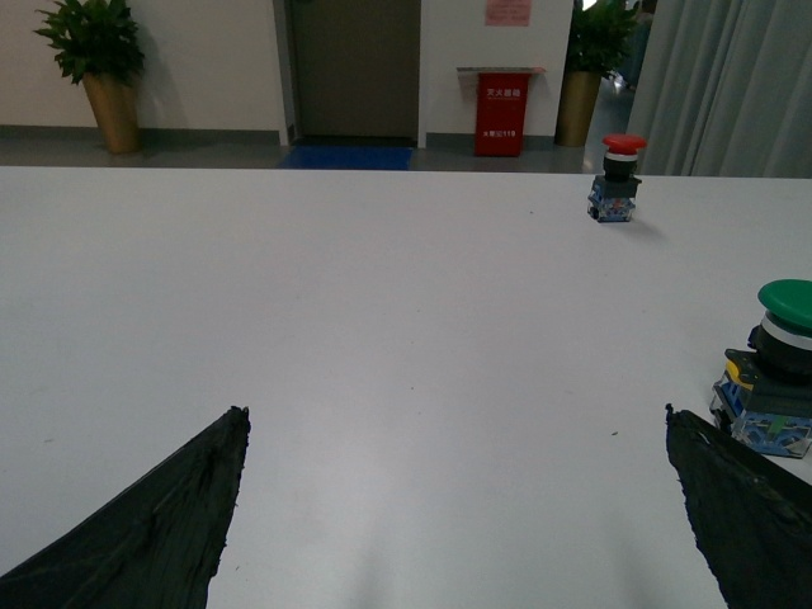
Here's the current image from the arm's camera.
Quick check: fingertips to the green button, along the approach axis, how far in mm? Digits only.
101
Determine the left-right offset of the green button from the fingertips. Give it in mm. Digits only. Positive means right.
143
